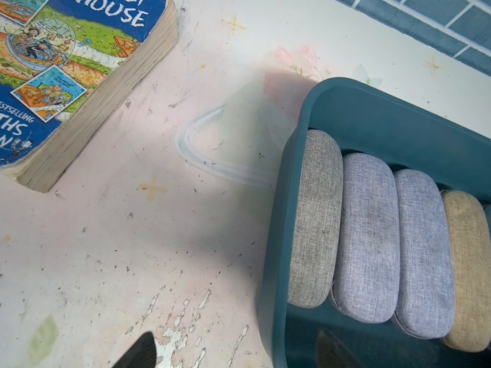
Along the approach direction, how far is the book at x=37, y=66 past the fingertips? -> 140 millimeters.
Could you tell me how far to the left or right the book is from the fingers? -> Left by 158 millimeters.
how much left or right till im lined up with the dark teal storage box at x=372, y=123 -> Right by 136 millimeters.
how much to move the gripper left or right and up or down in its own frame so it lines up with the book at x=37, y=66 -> Left by 158 millimeters, then up by 103 millimeters.
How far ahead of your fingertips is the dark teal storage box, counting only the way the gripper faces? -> 169 millimeters.
